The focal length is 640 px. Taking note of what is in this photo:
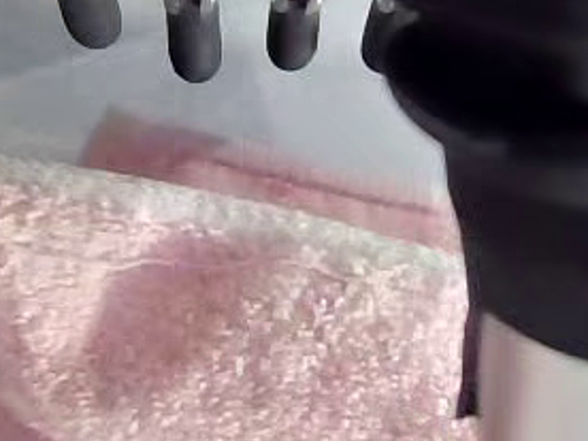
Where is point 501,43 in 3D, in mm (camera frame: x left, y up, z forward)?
(-17, 15, 54)

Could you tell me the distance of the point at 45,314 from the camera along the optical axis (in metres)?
0.194

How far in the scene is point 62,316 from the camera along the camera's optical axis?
19.4 centimetres

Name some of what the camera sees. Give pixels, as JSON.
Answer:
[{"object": "towel", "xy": [265, 369]}]

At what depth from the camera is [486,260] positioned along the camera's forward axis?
67 mm

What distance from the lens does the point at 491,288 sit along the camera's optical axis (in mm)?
69

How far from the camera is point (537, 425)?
2.82 inches

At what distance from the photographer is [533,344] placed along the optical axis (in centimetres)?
6.8

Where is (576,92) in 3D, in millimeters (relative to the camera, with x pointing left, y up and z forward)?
(-23, 10, 52)

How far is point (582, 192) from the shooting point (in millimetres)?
56

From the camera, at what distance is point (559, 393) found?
0.068 meters
